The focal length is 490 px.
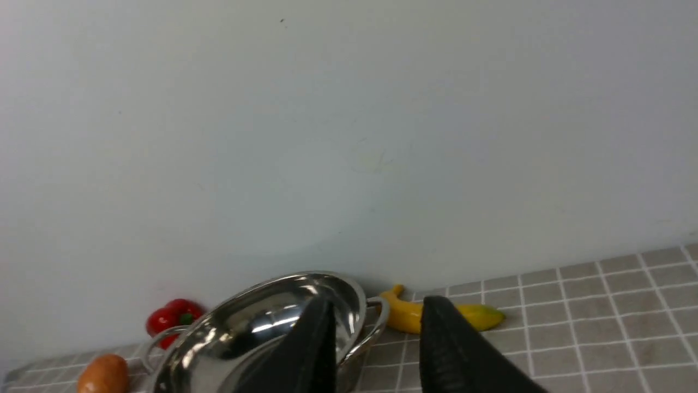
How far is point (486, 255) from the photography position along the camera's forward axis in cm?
67.8

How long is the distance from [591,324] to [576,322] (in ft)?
0.053

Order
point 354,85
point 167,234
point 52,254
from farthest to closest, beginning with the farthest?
1. point 52,254
2. point 167,234
3. point 354,85

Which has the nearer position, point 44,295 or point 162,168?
point 162,168

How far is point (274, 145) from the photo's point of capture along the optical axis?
0.667m

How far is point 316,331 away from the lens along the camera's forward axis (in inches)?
3.80

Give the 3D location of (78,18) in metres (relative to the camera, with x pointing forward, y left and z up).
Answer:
(0.641, 0.363, 0.241)

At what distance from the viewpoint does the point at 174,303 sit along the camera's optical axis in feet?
2.657

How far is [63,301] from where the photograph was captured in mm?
898

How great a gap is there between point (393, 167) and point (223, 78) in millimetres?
246

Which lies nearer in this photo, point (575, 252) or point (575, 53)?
point (575, 53)

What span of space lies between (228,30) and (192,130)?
0.493ft

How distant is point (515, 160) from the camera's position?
1.986ft

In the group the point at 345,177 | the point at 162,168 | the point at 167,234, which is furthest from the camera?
the point at 167,234

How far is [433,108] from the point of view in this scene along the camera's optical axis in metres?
0.597

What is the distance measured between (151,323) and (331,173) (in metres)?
0.398

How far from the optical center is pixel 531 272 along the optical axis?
2.185 feet

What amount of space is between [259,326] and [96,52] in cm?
43.5

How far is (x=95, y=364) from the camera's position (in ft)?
2.455

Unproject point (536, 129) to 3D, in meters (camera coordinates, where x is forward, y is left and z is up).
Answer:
(0.582, -0.207, 0.089)

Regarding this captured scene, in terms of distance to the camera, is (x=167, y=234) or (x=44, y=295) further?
(x=44, y=295)

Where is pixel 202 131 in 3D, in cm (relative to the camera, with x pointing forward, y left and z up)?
(68.0, 21.5, 10.1)

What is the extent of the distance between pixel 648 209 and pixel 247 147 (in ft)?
1.688
